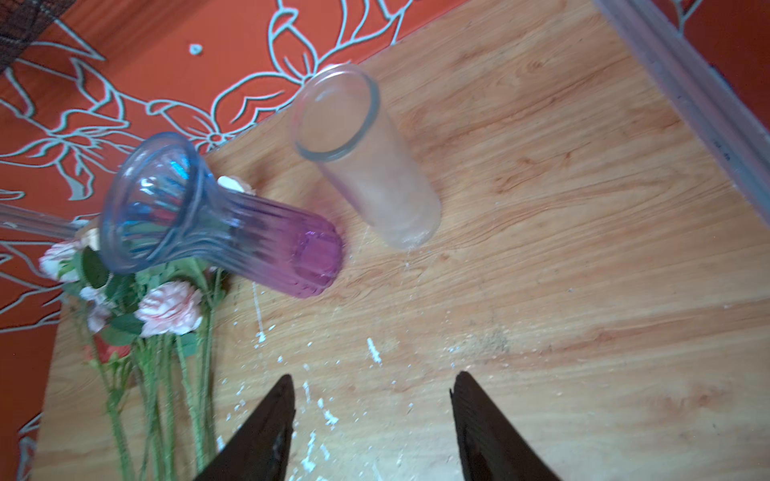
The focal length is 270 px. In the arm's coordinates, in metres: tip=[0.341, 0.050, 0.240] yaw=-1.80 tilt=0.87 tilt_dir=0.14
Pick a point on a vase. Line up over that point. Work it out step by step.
Vase: at (244, 226)
Where the gripper would land: (456, 346)
Offset right in the image: about -0.163 m
Offset up in the image: about 0.105 m
Image right, in the arm's axes = (cos(yaw), sin(yaw)) = (cos(-1.80), sin(-1.80)) = (-0.227, -0.974)
Image up, in the arm's axes = (-sin(yaw), cos(yaw)) = (0.974, -0.227)
Move = offset right * image right + offset up * image up = -0.163 * (-0.227, -0.974) + 0.105 * (0.974, -0.227) = (0.139, 0.135) m
New position = tip + move = (0.341, 0.050) + (0.139, 0.135) = (0.480, 0.185) m
Length of the move = sqrt(0.139^2 + 0.135^2) = 0.194 m
Lined up to begin with (within 0.02 m)? 0.194 >= 0.02, so no
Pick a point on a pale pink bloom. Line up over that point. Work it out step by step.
Pale pink bloom: at (169, 309)
Where the gripper would land: (456, 346)
Offset right in the image: about -0.335 m
Offset up in the image: about 0.041 m
Image right, in the arm's axes = (cos(yaw), sin(yaw)) = (cos(-1.80), sin(-1.80)) = (-0.227, -0.974)
Image up, in the arm's axes = (-sin(yaw), cos(yaw)) = (0.974, -0.227)
Move = offset right * image right + offset up * image up = -0.335 * (-0.227, -0.974) + 0.041 * (0.974, -0.227) = (0.116, 0.317) m
New position = tip + move = (0.341, 0.050) + (0.116, 0.317) = (0.457, 0.367) m
Length of the move = sqrt(0.116^2 + 0.317^2) = 0.338 m
Lined up to begin with (within 0.02 m)? 0.338 >= 0.02, so no
